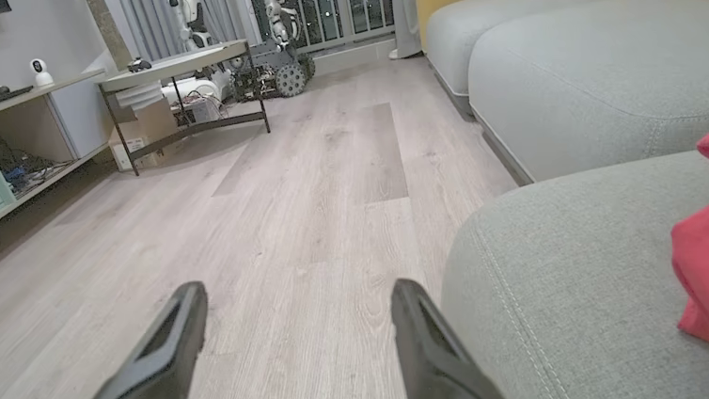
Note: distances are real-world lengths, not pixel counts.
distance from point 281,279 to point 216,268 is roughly 0.2 metres
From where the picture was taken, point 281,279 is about 1.1 metres away.
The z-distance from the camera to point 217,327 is 1.0 metres.
